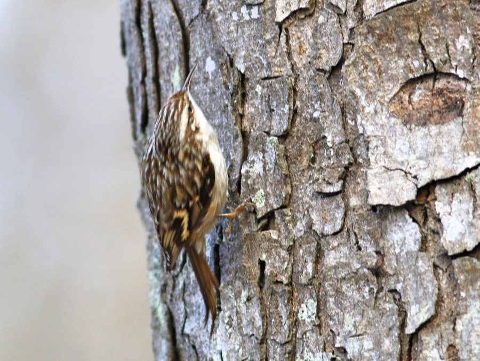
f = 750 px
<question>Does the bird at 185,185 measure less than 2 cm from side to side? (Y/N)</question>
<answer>N</answer>
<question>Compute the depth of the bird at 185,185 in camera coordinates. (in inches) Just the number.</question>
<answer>13.5</answer>
